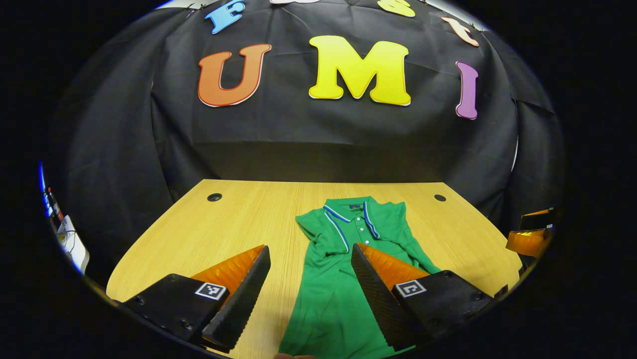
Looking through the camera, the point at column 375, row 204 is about seventeen inches away.
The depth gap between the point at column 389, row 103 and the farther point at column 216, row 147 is three inches.
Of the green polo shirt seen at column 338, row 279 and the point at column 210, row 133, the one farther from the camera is the point at column 210, row 133.
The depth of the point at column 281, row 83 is fifteen inches.
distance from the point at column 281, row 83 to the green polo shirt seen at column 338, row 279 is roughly twenty-two inches
